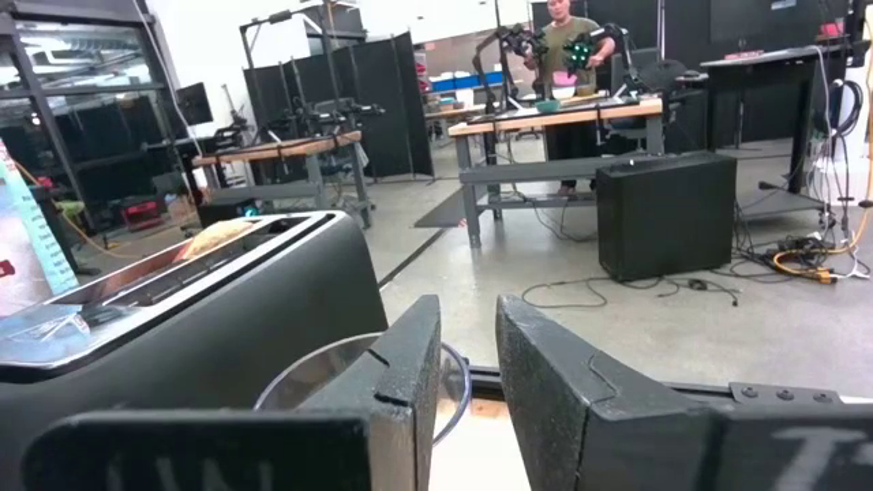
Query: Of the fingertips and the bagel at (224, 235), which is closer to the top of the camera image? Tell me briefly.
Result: The bagel at (224, 235) is closer to the top edge than the fingertips.
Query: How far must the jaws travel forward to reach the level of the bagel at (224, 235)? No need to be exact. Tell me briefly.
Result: Around 20 cm to go.
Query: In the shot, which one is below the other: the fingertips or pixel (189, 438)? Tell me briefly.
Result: Pixel (189, 438) appears below the fingertips in the shot.
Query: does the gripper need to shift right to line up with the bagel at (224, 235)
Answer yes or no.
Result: no
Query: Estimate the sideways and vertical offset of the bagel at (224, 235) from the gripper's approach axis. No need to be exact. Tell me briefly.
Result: It's 16 cm to the left and 5 cm down.
